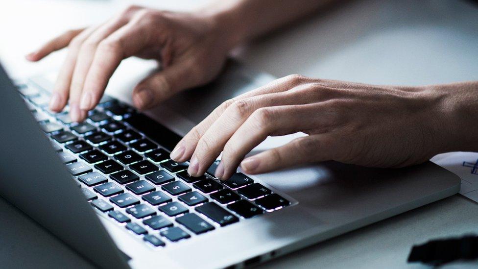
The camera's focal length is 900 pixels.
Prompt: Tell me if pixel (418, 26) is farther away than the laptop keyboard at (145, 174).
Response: Yes.

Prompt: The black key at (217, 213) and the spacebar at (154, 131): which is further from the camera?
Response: The spacebar.

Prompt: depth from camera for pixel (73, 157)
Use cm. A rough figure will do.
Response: 62 cm.

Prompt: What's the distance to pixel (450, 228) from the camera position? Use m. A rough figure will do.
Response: 0.56 m.

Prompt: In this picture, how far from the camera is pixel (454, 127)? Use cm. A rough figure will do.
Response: 62 cm.

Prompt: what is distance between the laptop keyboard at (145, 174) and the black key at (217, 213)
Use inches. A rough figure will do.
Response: 3 in.

